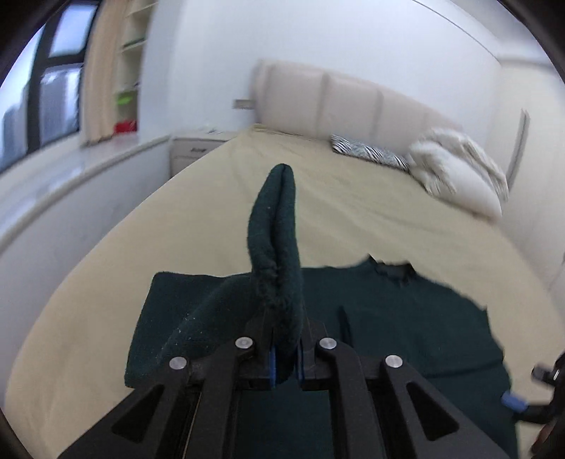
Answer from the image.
How far back from the lens is the nightstand? Tell me briefly. -> The nightstand appears at a camera distance of 1.74 m.
Find the zebra cushion and give the pixel. -> [367, 154]
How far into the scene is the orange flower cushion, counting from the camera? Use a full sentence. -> I can't answer that: there isn't an orange flower cushion in the photo.
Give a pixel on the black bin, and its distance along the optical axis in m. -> I can't answer that: there isn't a black bin in the photo.
Compare the depth of pixel [371, 90] and the cream bed at [353, 205]. Which is farther? Use a full sentence. -> Of pixel [371, 90] and the cream bed at [353, 205], the camera is farther from pixel [371, 90].
